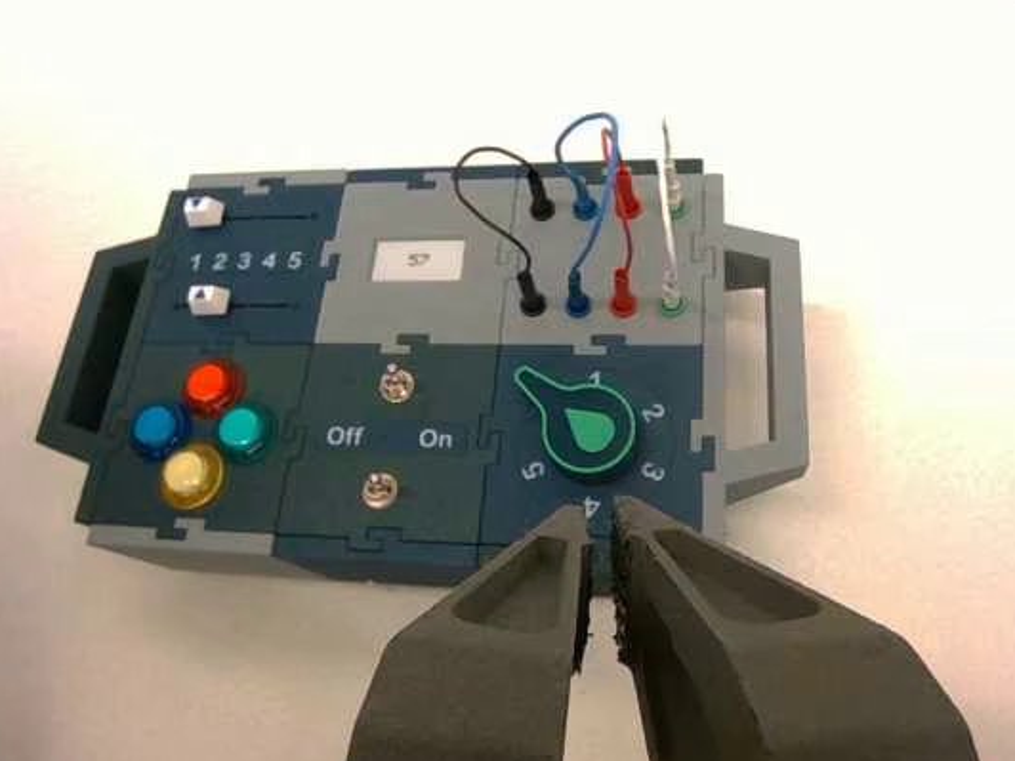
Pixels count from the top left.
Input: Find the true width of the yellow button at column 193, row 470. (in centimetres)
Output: 3.0 cm
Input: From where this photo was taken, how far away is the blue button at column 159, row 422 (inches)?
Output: 16.1 in
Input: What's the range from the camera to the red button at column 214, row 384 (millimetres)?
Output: 412 mm
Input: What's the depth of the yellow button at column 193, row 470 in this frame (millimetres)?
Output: 396 mm
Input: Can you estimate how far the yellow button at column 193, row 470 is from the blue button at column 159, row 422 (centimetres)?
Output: 3.5 cm
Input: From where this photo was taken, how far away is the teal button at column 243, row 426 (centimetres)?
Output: 40.0 cm
